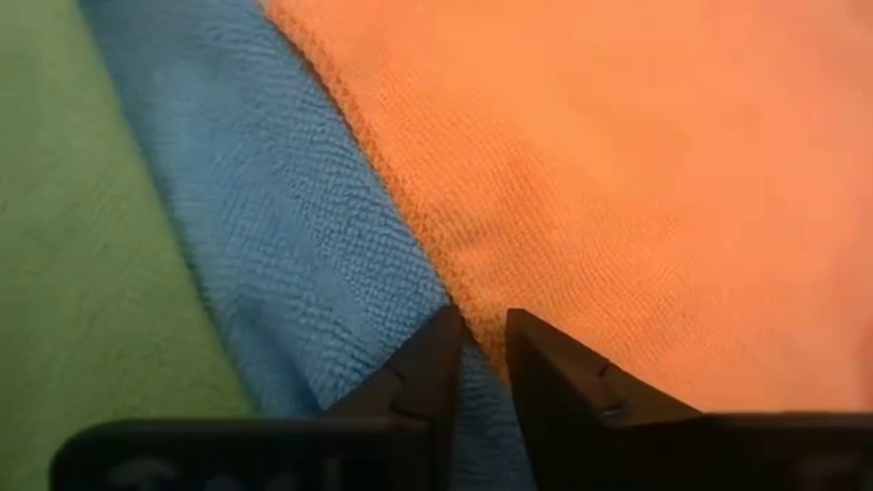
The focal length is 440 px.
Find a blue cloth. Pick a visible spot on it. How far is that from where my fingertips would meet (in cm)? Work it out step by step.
Where the fingertips would meet: at (480, 322), depth ≈ 10.9 cm
Blue cloth: at (319, 281), depth ≈ 8.8 cm
Ahead = object depth − fingertip depth = 8.8 − 10.9 = -2.1 cm
Right of the fingertips ≈ -3.4 cm
Down from the fingertips ≈ -1.2 cm
Total distance = √(ahead² + right² + down²) = √((-2.1)² + (-3.4)² + (-1.2)²) = 4.2 cm
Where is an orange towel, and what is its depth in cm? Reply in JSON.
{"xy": [617, 143], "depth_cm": 12.9}
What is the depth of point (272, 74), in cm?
9.4
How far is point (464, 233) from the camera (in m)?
0.100
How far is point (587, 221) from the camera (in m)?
0.116
